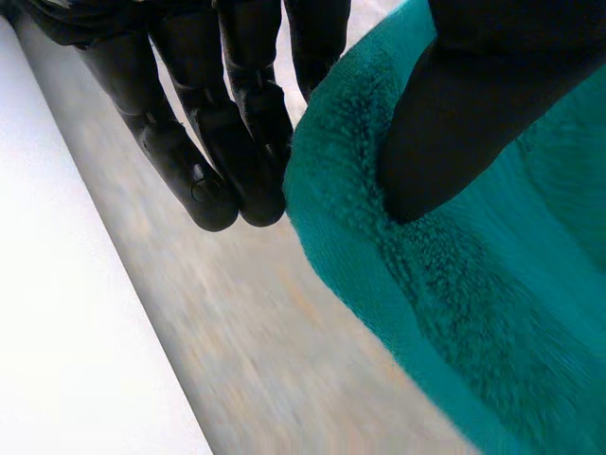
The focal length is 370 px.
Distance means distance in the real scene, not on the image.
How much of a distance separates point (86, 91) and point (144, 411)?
690 mm

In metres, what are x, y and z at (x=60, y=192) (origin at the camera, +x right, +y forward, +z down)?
(-0.442, 0.668, -0.068)

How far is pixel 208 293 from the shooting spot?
1.950 ft

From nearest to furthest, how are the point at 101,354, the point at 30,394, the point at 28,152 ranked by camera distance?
the point at 30,394 → the point at 101,354 → the point at 28,152

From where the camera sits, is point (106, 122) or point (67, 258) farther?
point (106, 122)

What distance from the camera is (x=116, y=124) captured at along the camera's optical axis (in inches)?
29.77

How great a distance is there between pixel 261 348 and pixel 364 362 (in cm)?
15.0

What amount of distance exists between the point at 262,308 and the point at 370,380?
0.184 meters

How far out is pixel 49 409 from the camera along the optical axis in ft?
1.442

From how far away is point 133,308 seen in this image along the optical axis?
0.621m

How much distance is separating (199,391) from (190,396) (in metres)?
0.016

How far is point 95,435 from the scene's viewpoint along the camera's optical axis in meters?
0.457

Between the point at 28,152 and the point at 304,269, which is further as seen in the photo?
the point at 28,152

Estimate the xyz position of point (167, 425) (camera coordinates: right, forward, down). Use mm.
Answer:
(-195, 527, 278)

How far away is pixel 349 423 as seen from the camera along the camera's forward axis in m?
0.473

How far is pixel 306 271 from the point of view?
1.803 feet

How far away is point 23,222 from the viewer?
572mm
